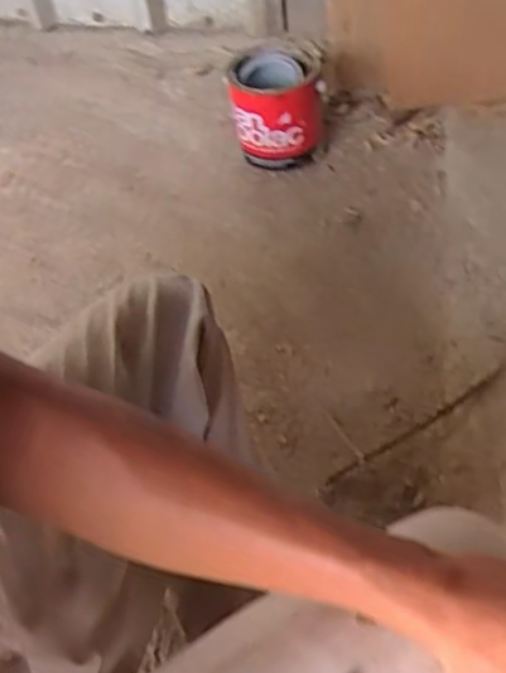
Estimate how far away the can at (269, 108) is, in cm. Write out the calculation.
Edges: (274, 48), (274, 169)
Real span ≈ 20.3 cm
Apparent span = 169 − 48 = 121 px
Focal length ≈ 730 px
Depth = focal length × real span / apparent span = 730 × 20.3 / 121 = 122.5 cm
